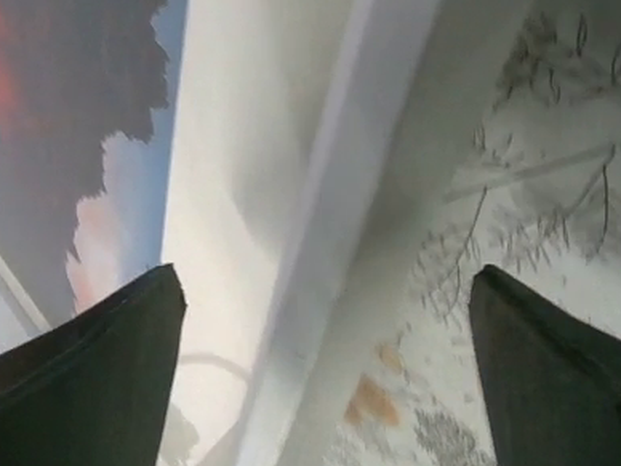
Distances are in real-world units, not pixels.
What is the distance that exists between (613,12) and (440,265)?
0.10 m

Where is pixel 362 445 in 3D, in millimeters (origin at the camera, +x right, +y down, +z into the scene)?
(26, 106, 351)

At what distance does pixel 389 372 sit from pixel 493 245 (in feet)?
0.36

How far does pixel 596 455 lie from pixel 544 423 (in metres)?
0.02

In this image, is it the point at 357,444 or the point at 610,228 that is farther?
the point at 357,444

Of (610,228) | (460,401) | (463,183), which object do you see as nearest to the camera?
(610,228)

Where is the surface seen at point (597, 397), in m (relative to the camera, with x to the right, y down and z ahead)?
(0.033, 0.019, 0.080)

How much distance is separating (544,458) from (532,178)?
0.07m

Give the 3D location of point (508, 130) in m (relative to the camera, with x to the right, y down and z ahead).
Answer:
(0.045, -0.023, 0.154)

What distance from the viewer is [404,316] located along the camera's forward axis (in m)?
0.24

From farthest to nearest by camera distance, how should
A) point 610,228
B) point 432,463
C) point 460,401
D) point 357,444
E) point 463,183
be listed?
point 357,444
point 432,463
point 460,401
point 463,183
point 610,228

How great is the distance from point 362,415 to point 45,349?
9.74 inches

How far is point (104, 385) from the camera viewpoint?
0.10m

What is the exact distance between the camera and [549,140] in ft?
0.48

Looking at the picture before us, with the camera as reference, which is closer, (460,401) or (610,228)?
(610,228)

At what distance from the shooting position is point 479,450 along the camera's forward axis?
25.6 cm

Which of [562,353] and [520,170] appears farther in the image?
[520,170]

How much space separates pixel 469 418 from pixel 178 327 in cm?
13.7

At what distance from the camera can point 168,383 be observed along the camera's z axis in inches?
5.51

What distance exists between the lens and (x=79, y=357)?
95mm

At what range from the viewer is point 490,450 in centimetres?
25.0

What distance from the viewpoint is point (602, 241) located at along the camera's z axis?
5.95 inches

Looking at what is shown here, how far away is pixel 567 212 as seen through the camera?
0.508 feet
